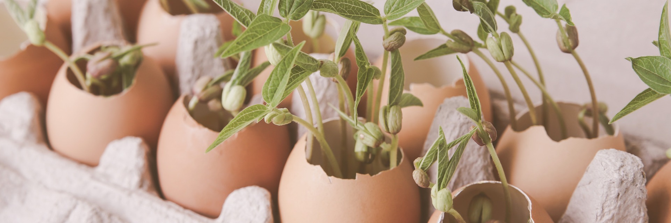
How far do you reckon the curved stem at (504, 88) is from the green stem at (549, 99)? 0.014 m
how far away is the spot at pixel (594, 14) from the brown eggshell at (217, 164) 0.160 m
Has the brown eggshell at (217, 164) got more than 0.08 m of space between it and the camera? yes
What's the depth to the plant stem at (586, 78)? 0.176 m
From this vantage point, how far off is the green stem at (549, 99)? 0.185 m
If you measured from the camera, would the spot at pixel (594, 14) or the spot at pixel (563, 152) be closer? the spot at pixel (563, 152)
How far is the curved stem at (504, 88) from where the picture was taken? 0.186 m
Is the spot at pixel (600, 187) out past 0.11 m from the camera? yes
